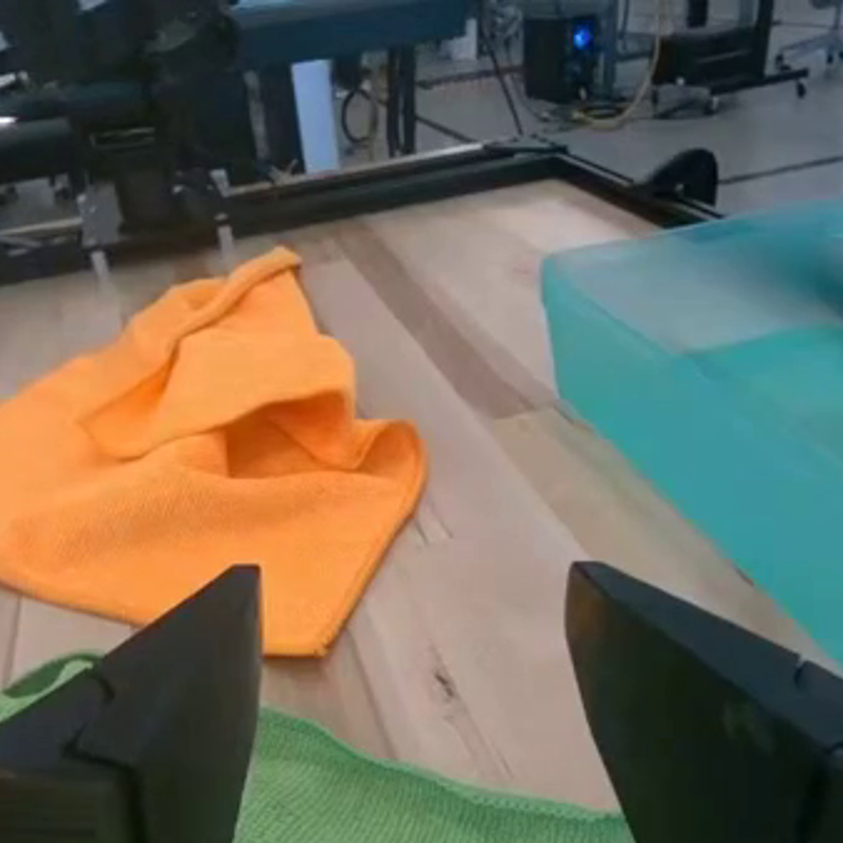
the orange towel located at (180, 460) is the destination; in depth from the camera, the green towel located at (365, 826) goes farther
Sideways direction for the orange towel located at (180, 460) to reach alignment with the gripper, in image terms: right.
The vertical direction in the picture that takes the orange towel located at (180, 460) to the green towel located at (365, 826) is down.
Relative to the green towel located at (365, 826), the orange towel located at (180, 460) is on the left in the image.
